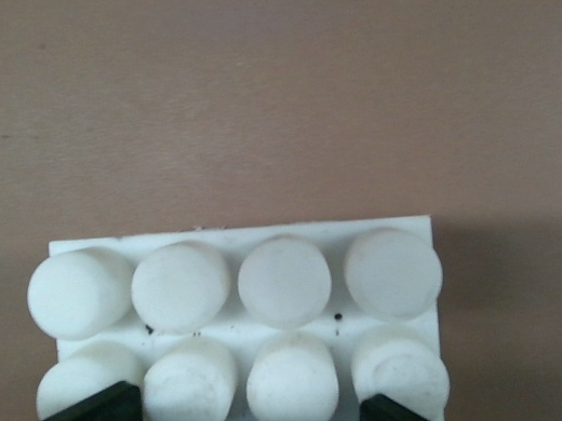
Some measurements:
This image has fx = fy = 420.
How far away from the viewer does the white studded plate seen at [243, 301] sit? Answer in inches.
roughly 4.6 in

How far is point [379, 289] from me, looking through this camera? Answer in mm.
roughly 113 mm

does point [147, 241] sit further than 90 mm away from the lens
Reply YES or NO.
YES

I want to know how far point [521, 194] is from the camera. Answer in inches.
roughly 5.5 in

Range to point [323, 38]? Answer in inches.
roughly 5.7 in

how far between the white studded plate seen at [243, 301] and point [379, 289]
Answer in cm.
roughly 3.8 cm

